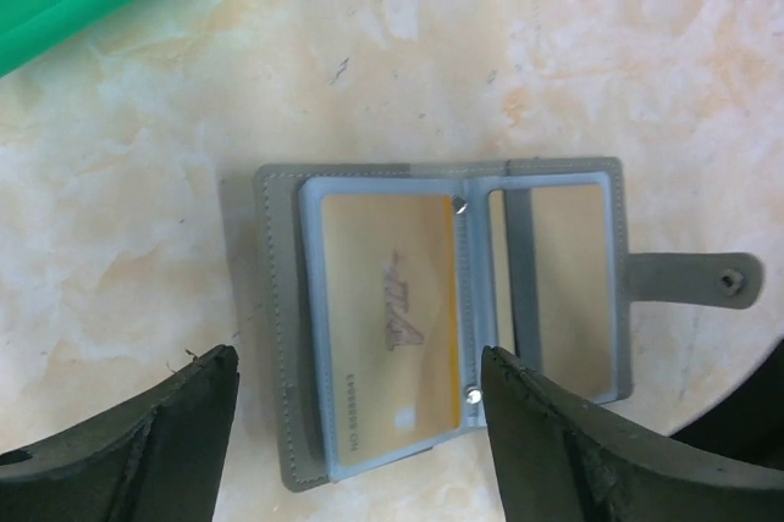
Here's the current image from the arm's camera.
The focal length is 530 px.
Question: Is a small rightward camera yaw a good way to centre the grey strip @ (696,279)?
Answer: yes

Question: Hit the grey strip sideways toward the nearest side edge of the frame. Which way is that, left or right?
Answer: right

